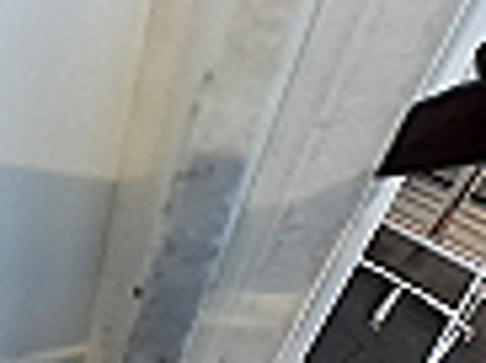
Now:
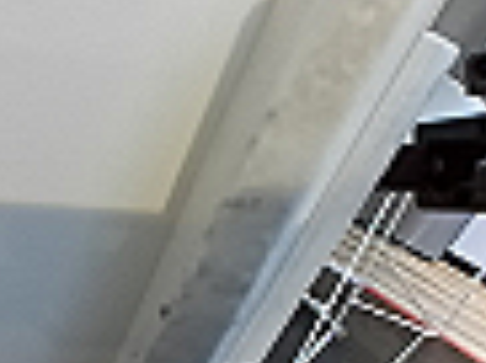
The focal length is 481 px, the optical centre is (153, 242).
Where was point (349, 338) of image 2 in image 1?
[479, 339]
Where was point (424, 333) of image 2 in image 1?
out of view
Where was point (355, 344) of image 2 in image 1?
out of view
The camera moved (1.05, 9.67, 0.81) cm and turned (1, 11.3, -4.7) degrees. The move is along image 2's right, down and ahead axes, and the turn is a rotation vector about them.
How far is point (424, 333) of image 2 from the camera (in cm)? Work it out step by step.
Same point in image 1: out of view, so can't triangulate
Depth ~ 237.1 cm
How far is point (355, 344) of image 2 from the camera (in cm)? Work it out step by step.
Same point in image 1: out of view, so can't triangulate
Depth ~ 207.0 cm
